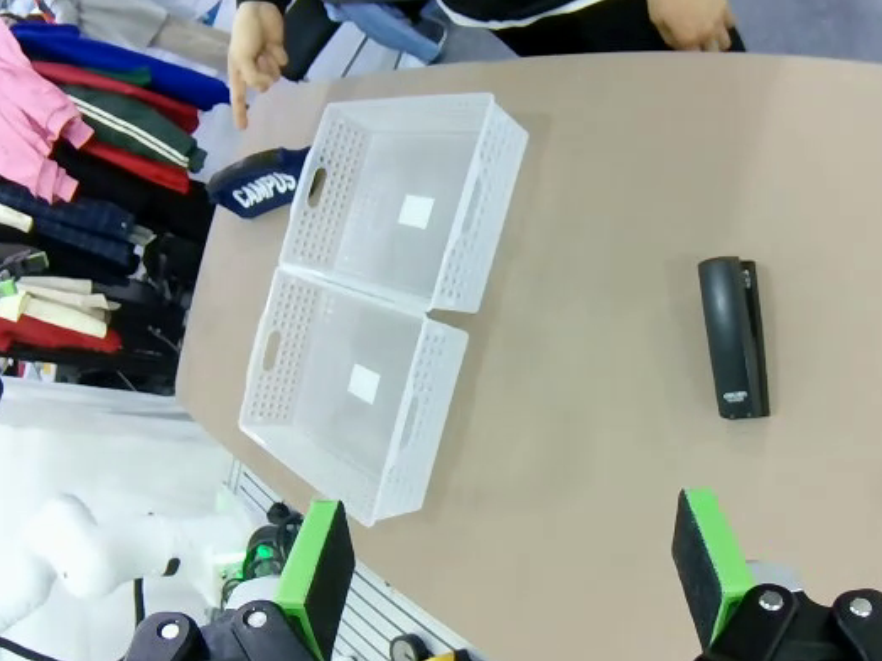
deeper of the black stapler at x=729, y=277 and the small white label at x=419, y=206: the small white label
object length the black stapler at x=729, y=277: 11.4 centimetres
